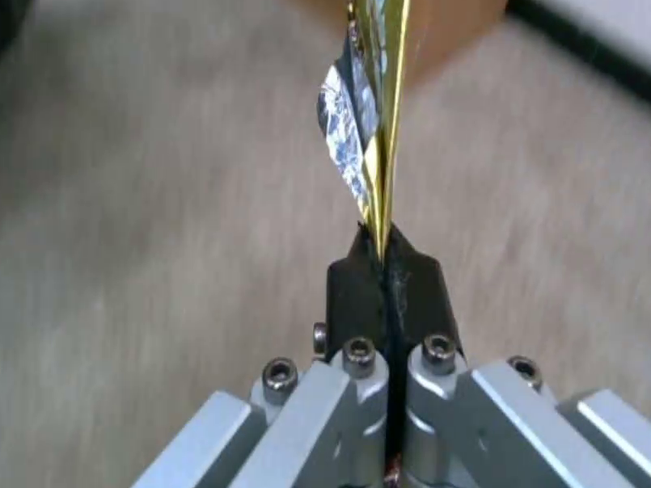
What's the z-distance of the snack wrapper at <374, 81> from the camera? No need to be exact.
13 centimetres
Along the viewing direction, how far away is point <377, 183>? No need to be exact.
13 centimetres
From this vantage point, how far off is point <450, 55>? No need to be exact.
53 centimetres
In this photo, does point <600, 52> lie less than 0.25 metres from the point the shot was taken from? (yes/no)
No
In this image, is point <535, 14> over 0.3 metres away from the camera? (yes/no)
Yes
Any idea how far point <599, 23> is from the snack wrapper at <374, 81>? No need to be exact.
61 centimetres
